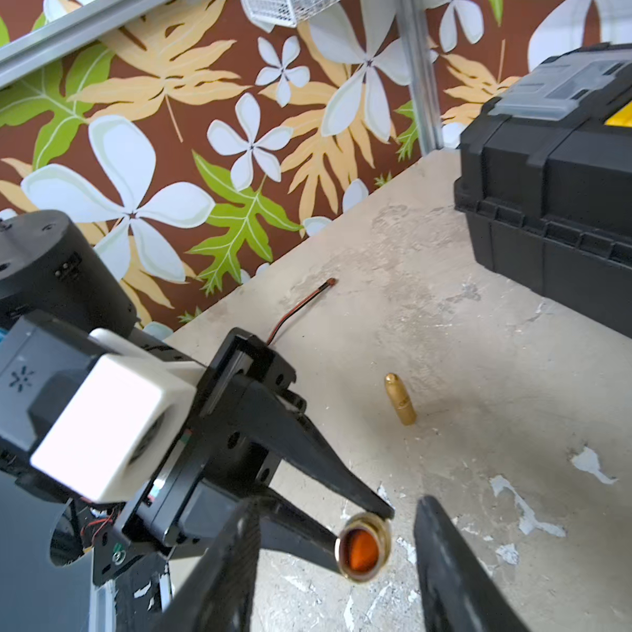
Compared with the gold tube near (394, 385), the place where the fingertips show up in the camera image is lower.
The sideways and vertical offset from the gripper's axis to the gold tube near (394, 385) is 5.5 centimeters right and 11.9 centimeters down.
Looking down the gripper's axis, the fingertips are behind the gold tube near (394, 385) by 21.3 centimeters.
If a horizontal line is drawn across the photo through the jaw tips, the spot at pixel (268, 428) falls above it.
